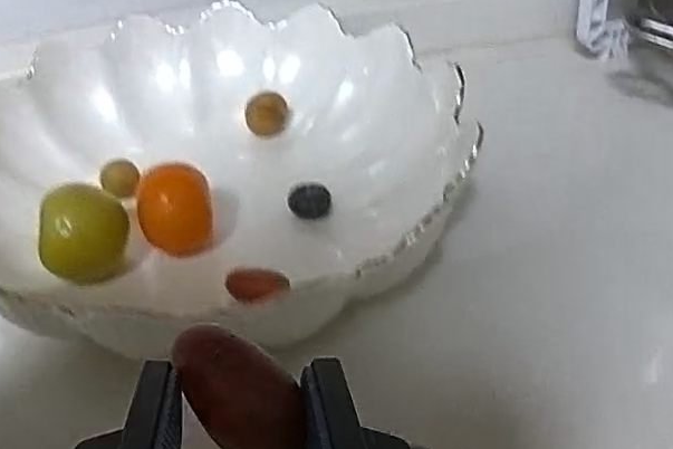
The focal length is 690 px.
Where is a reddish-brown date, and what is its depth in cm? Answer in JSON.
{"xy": [243, 412], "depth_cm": 11.3}
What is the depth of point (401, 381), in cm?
28.0
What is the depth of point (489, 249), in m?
0.339
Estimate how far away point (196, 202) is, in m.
0.331
